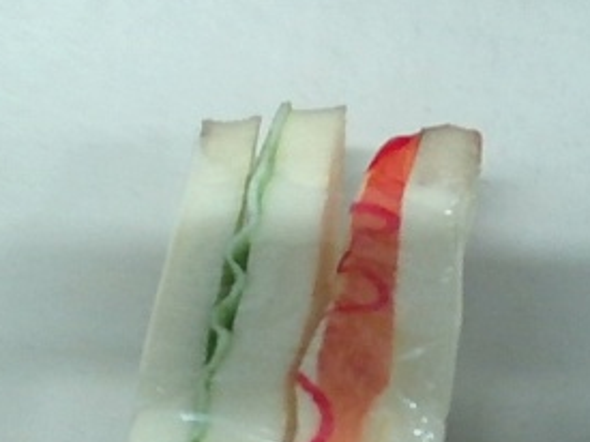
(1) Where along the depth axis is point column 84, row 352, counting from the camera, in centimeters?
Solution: Close to 20.6 centimeters.
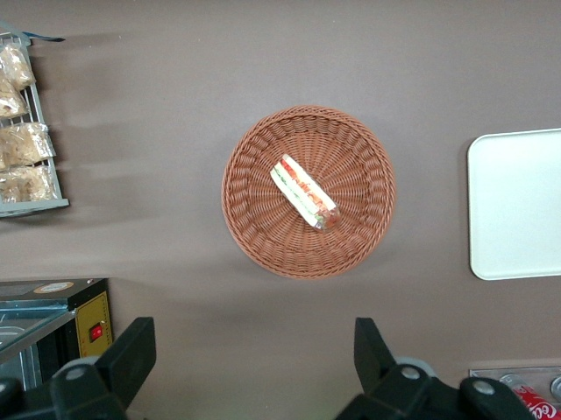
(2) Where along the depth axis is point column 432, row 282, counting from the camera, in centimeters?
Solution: Close to 63.6 centimeters.
